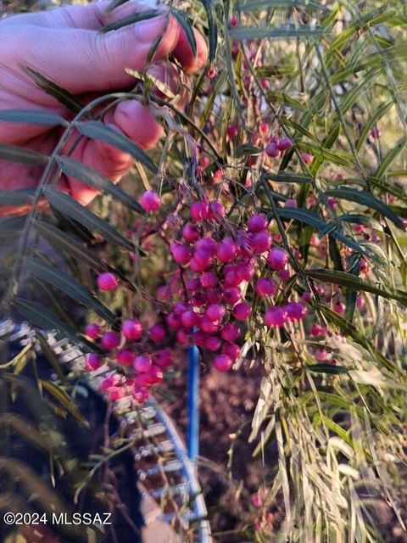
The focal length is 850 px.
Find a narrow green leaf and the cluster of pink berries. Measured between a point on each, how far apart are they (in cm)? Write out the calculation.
Narrow green leaf: pixel (276, 32), depth ≈ 35.2 cm
Cluster of pink berries: pixel (128, 353), depth ≈ 37.5 cm
Gap in the image plane ≈ 14.9 cm
Depth gap = 37.5 − 35.2 = 2.3 cm
Total distance = √(gap in the image plane² + depth gap²) = √(14.9² + 2.3²) = 15.1 cm
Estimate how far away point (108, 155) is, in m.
0.477
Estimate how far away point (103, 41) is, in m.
0.425
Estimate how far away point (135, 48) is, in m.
0.414
